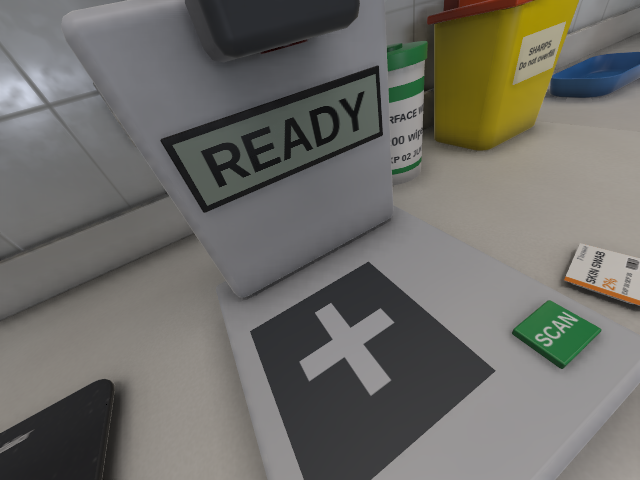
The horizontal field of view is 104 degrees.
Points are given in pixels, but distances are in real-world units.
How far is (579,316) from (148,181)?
0.523m

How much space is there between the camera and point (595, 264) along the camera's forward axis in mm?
235

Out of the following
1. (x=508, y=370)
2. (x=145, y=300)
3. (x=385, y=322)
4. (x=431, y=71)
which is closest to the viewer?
(x=508, y=370)

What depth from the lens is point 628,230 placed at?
0.871ft

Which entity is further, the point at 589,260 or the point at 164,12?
the point at 589,260

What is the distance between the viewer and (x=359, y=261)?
0.851 ft

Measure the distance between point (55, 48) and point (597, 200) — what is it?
2.202 ft

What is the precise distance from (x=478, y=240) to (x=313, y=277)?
0.203 m

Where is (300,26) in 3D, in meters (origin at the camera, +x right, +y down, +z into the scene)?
(-0.009, -0.103, 0.122)

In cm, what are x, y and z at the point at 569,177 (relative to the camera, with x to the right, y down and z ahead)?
(34.9, -8.7, 35.3)

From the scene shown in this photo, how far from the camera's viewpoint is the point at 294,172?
0.680ft

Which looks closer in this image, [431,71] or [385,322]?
[385,322]

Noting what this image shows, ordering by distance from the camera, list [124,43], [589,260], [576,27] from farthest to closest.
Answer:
[576,27] > [589,260] > [124,43]

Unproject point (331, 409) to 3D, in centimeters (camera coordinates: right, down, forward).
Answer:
(0.7, 10.9, 16.3)

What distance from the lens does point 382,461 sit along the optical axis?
13.8 cm

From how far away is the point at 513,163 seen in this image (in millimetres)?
411

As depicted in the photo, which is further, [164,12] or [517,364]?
[517,364]

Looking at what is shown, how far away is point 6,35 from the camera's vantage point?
275 millimetres

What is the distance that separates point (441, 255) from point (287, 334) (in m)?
0.160

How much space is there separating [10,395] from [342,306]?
14.80 inches

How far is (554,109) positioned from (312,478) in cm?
75.9

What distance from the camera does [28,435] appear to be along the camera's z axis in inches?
8.51

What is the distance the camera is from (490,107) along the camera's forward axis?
1.352ft
